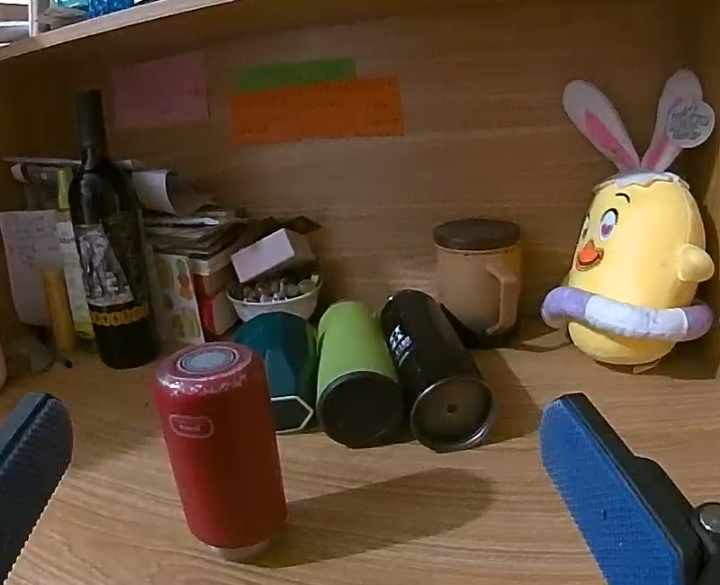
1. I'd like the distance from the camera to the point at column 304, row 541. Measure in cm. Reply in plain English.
The distance from the camera to the point at column 304, row 541 is 32.3 centimeters.
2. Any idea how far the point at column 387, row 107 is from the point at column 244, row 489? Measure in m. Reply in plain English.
The direct distance between the point at column 387, row 107 and the point at column 244, row 489 works out to 0.451 meters.
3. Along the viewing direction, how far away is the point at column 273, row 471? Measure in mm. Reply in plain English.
The point at column 273, row 471 is at a depth of 294 millimeters.
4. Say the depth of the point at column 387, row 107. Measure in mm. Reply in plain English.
The point at column 387, row 107 is at a depth of 594 millimeters.
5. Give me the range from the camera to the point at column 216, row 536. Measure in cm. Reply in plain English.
The distance between the lens and the point at column 216, row 536 is 28.7 centimeters.
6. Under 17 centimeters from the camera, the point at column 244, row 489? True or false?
False.
